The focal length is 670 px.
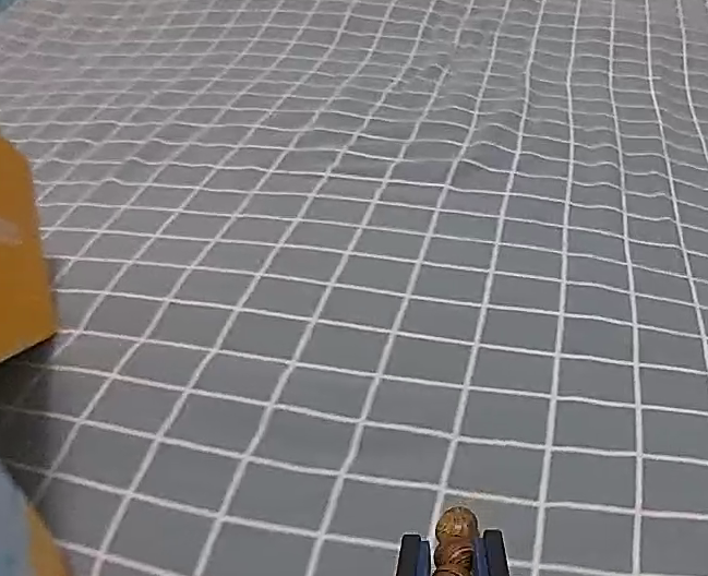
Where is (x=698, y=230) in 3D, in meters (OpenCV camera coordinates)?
(0.285, -0.056, 0.510)

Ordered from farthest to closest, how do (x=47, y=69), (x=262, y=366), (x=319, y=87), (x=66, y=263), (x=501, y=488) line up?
(x=47, y=69) → (x=319, y=87) → (x=66, y=263) → (x=262, y=366) → (x=501, y=488)

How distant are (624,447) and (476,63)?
54.4 cm

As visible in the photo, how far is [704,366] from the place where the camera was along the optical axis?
38.0cm

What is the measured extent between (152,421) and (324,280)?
15.3 cm

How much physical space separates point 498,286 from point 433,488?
0.171 metres

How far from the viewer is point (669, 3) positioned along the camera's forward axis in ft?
2.805

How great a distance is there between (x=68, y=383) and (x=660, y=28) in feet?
2.743

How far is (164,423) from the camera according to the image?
1.139ft

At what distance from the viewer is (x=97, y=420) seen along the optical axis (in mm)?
348

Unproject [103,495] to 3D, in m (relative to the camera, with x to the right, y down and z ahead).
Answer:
(-0.129, 0.098, 0.309)

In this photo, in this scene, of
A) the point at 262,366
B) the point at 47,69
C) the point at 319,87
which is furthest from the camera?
the point at 47,69

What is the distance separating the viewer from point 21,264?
33.8 centimetres

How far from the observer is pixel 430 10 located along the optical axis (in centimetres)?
84.8

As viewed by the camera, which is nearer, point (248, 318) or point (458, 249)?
point (248, 318)

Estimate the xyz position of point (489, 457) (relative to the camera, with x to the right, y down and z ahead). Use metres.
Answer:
(0.068, 0.086, 0.328)

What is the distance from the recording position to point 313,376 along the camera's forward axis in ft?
1.231

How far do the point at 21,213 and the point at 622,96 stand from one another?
61.8cm

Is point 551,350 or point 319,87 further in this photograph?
point 319,87

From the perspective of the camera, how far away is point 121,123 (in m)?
0.658

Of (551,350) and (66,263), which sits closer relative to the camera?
(551,350)

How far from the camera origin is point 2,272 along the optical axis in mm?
296

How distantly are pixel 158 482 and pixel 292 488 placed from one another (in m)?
0.069
